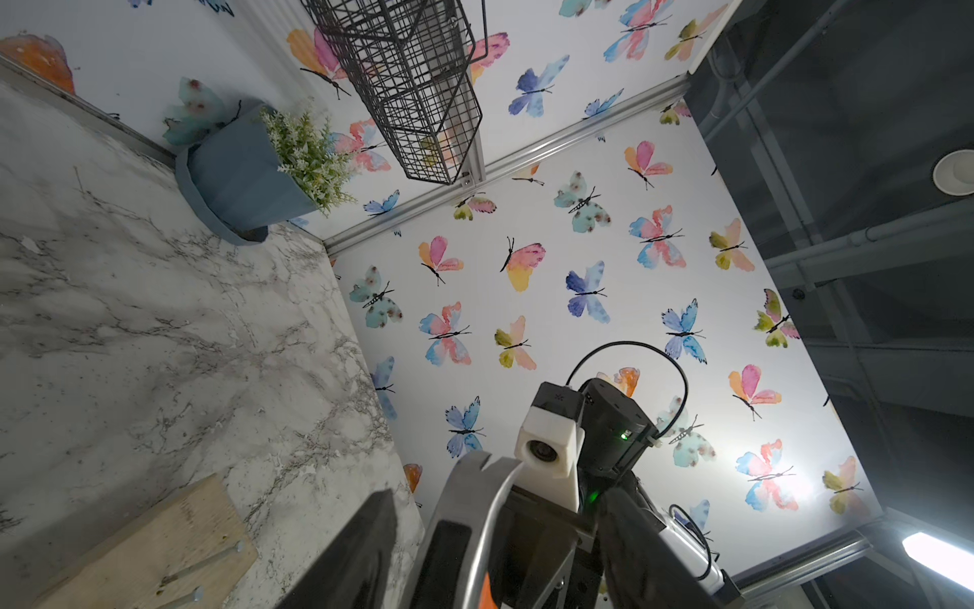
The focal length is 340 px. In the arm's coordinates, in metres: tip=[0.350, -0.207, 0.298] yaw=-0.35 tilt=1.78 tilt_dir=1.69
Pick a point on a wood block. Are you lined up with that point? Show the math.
Wood block: at (190, 525)
Where the gripper would land if lowered straight down: below the picture
Gap right in the picture ~ -0.014 m
Gap up in the picture ~ 0.161 m
Picture right, in the arm's axes = (cos(yaw), sin(yaw)) = (cos(-0.35), sin(-0.35)) = (0.939, -0.343)
Picture up, in the arm's axes = (-sin(yaw), cos(yaw)) = (0.343, 0.939)
Move = gap right * picture right + gap up * picture up = -0.014 * (0.939, -0.343) + 0.161 * (0.343, 0.939) = (0.042, 0.156) m
New position = tip + move = (0.350, -0.207) + (0.042, 0.156) = (0.392, -0.051) m
Length of the move = sqrt(0.042**2 + 0.156**2) = 0.162 m
Lined up (within 0.02 m)? 0.162 >= 0.02, so no
